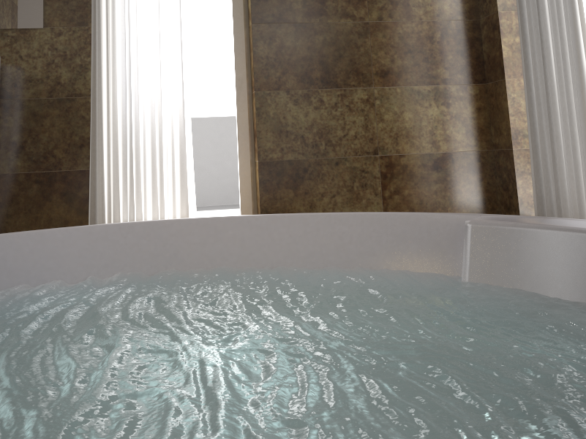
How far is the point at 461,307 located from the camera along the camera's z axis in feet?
4.20

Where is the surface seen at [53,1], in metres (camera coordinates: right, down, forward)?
(-1.20, -1.07, 2.97)

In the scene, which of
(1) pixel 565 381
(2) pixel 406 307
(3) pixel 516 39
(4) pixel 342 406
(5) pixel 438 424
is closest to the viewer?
(5) pixel 438 424

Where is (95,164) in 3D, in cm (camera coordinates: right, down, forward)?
(-95, -25, 303)

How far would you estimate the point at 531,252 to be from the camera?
54.7 inches

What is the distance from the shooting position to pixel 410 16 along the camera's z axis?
331cm

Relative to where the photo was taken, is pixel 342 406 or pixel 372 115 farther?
pixel 372 115

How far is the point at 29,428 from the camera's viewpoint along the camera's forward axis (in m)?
0.77

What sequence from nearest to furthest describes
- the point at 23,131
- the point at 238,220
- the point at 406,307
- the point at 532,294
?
the point at 406,307
the point at 532,294
the point at 238,220
the point at 23,131

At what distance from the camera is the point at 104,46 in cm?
301

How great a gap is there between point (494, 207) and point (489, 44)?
2.85ft

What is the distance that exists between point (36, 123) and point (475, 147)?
2.26 m

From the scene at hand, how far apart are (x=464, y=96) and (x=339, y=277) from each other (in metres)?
2.13

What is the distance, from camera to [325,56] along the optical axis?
3.24 metres

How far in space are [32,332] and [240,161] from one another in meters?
2.18

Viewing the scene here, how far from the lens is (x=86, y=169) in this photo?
308 centimetres

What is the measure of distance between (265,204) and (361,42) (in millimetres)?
995

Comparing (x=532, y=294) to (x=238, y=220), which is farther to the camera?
(x=238, y=220)

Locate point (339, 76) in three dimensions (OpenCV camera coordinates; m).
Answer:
(0.25, -0.74, 3.27)

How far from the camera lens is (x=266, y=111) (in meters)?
3.21

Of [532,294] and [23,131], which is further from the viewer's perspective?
[23,131]

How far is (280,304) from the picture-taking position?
134 cm

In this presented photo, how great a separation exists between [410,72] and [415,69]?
0.04 metres
